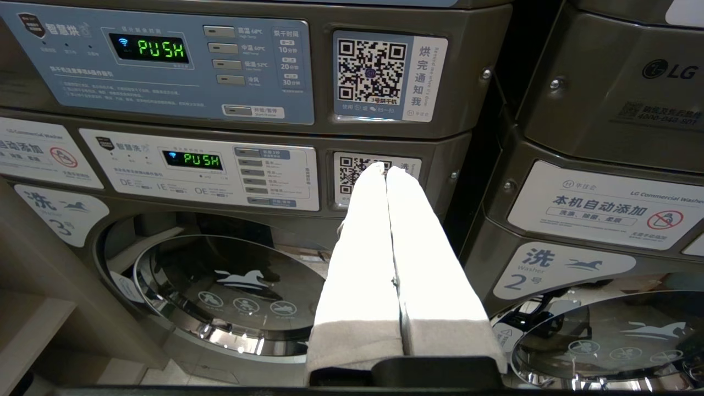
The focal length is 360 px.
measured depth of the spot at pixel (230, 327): 80 cm
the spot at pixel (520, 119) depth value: 39 cm
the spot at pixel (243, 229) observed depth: 54 cm
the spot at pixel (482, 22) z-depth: 30 cm
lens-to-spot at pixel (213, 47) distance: 32 cm
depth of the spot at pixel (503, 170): 43 cm
